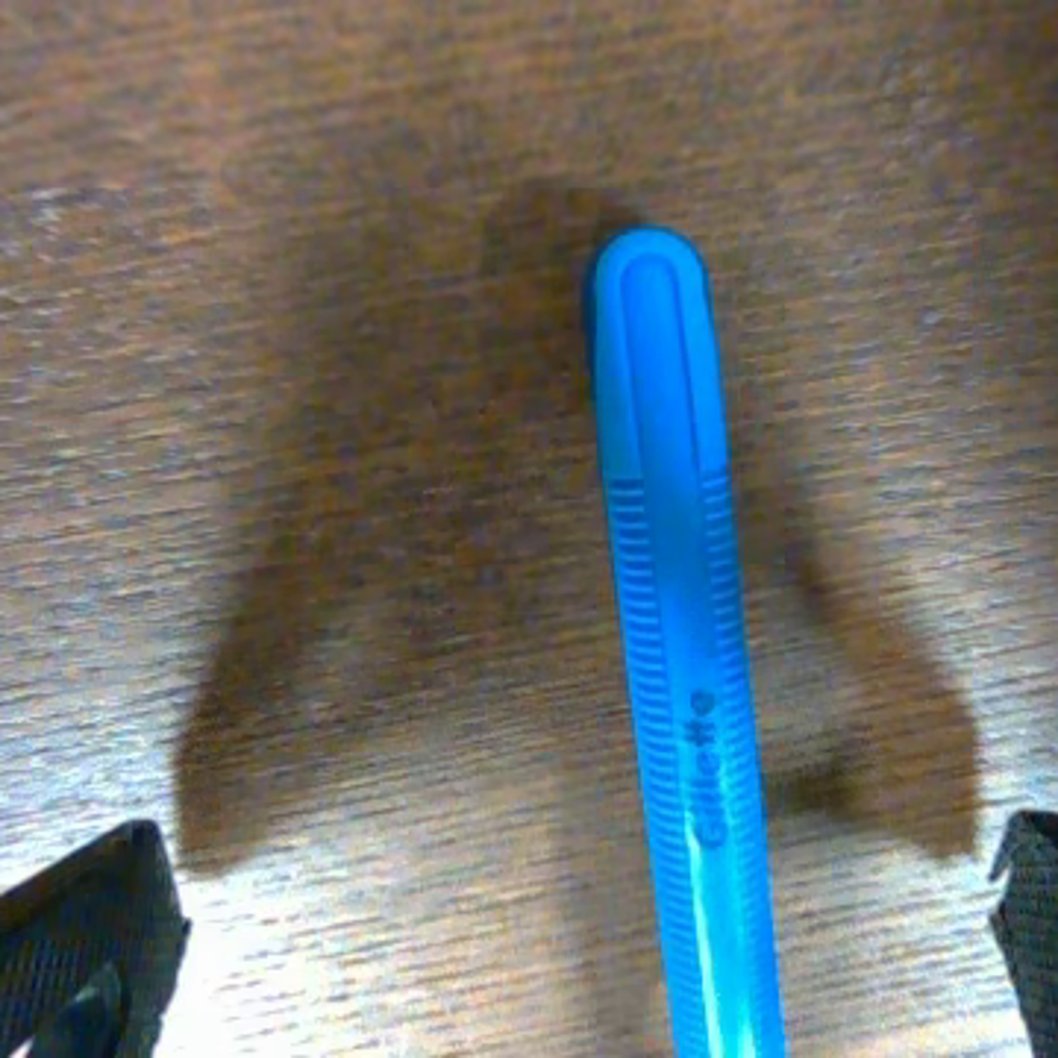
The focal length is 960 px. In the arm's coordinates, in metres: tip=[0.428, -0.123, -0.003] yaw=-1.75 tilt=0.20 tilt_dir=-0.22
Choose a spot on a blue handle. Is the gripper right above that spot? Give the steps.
Blue handle: pixel (650, 321)
Where the gripper would land: (589, 829)
Gap right in the picture ~ 0.005 m
Gap up in the picture ~ 0.053 m
Picture right, in the arm's axes = (cos(yaw), sin(yaw)) = (cos(-1.75), sin(-1.75)) = (-0.178, -0.984)
Picture up, in the arm's axes = (-sin(yaw), cos(yaw)) = (0.984, -0.178)
Move = gap right * picture right + gap up * picture up = 0.005 * (-0.178, -0.984) + 0.053 * (0.984, -0.178) = (0.051, -0.014) m
Goal = tip + move = (0.428, -0.123) + (0.051, -0.014) = (0.479, -0.137) m
Length of the move = sqrt(0.051**2 + (-0.014)**2) = 0.053 m
Lined up (within 0.02 m)? 0.053 >= 0.02, so no
